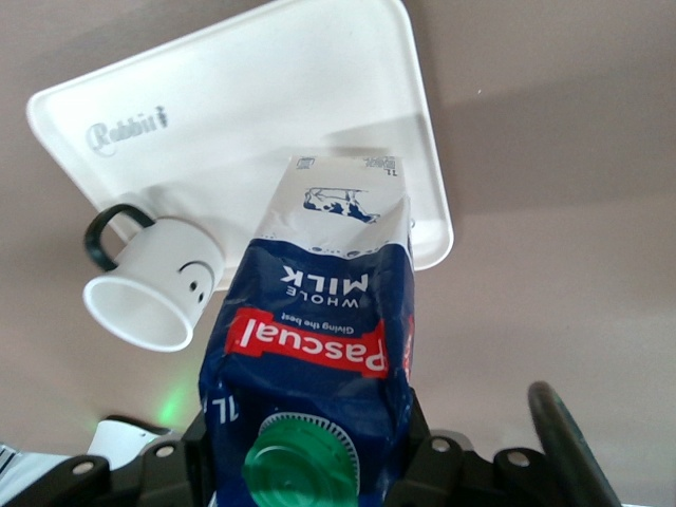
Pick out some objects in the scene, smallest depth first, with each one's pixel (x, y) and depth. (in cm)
- white plastic tray: [203, 127], 30.8 cm
- white mug: [152, 296], 37.9 cm

